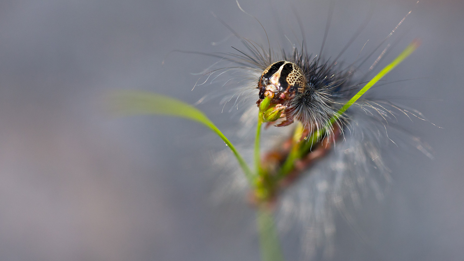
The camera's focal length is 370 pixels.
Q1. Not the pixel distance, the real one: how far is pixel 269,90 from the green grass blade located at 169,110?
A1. approx. 0.007 m

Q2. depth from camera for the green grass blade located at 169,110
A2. approx. 0.025 m

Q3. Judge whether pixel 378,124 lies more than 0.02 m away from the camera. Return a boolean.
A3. true

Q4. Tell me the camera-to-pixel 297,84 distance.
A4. approx. 0.026 m

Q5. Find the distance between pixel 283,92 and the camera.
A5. approx. 0.025 m

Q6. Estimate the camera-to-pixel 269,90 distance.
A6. approx. 0.025 m

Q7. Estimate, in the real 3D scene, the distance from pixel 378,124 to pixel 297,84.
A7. approx. 0.012 m

